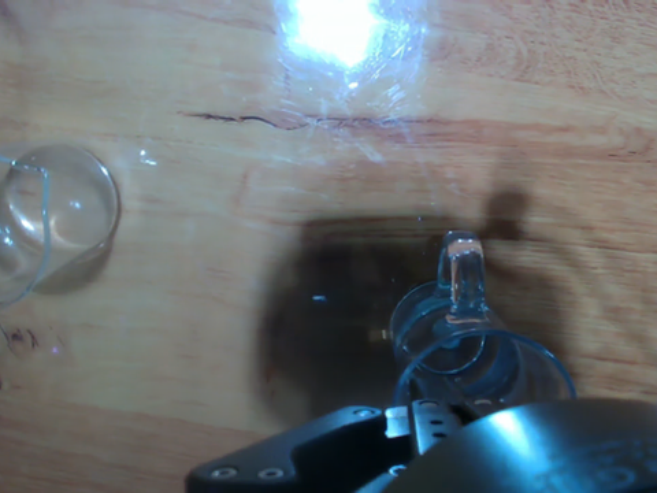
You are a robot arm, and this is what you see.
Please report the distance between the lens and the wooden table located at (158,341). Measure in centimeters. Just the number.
44.1
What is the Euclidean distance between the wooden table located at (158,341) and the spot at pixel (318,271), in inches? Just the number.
4.9
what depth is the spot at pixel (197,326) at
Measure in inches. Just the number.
17.2
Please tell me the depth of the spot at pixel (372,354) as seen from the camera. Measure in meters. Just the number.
0.440
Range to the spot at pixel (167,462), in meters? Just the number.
0.461
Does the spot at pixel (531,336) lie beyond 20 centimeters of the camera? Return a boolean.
True
